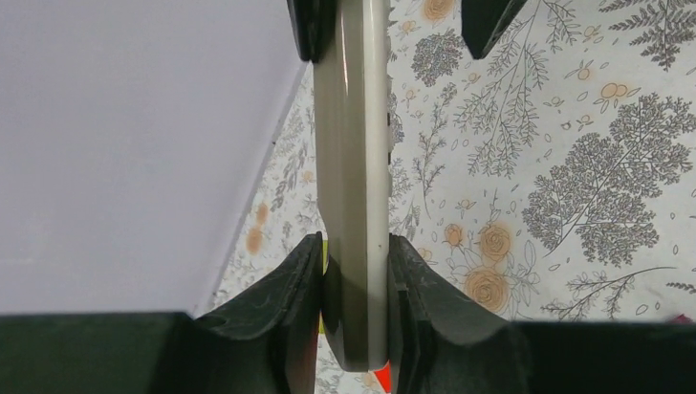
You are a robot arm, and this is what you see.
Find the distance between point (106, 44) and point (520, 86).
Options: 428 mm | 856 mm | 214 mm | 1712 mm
428 mm
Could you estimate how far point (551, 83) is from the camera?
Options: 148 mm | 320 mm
320 mm
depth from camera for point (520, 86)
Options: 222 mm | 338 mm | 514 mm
338 mm
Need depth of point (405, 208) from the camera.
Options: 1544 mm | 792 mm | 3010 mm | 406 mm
406 mm
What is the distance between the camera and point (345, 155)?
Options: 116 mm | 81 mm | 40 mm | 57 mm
116 mm
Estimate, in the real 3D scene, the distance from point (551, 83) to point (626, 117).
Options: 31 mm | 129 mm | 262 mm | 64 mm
64 mm
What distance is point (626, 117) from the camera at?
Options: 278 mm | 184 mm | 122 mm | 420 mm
278 mm
